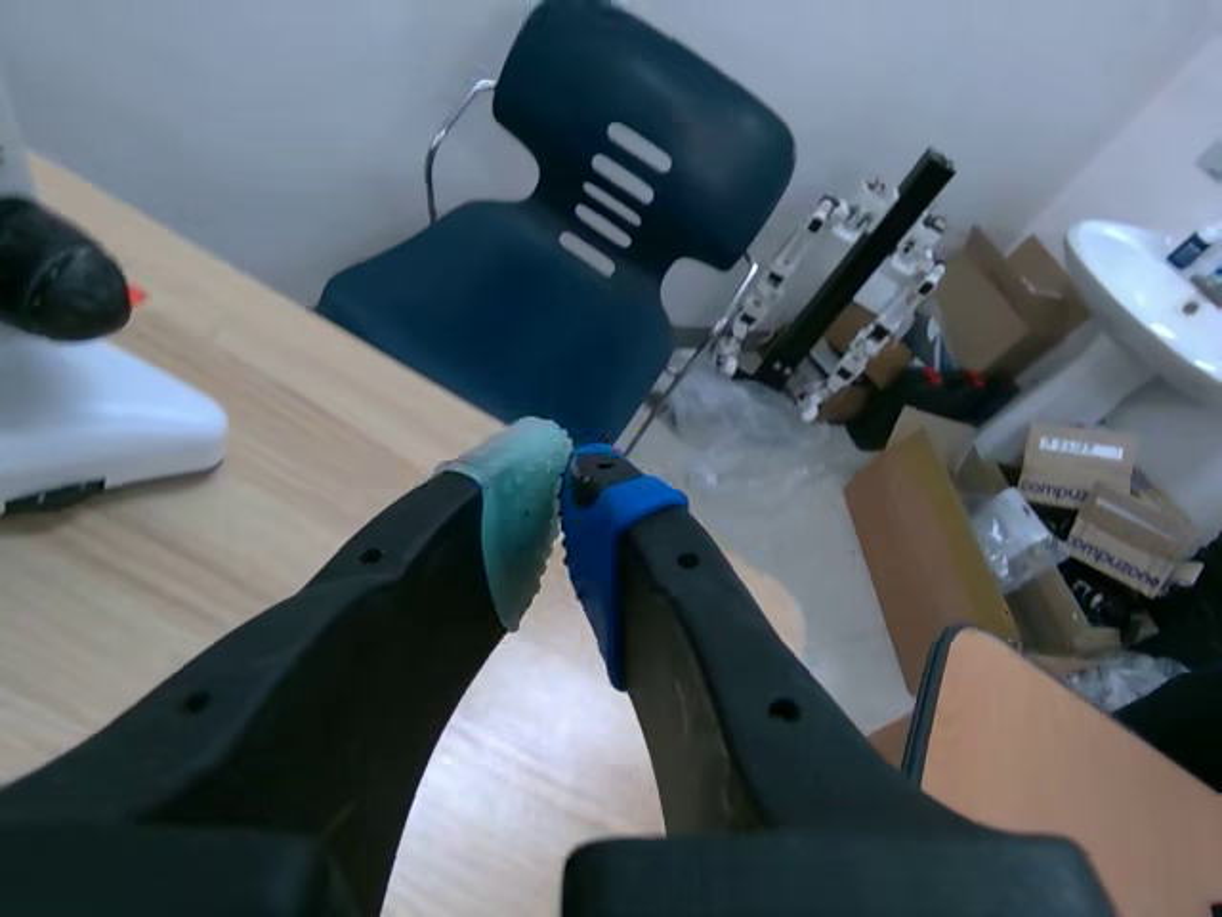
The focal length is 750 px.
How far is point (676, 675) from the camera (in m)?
0.079
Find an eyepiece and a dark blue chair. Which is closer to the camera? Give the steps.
Eyepiece: pixel (60, 268), depth ≈ 31.7 cm
Dark blue chair: pixel (573, 211), depth ≈ 125.6 cm
Depths: 31.7 < 125.6
Answer: eyepiece
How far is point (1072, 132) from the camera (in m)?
1.736
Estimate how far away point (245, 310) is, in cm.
53.6
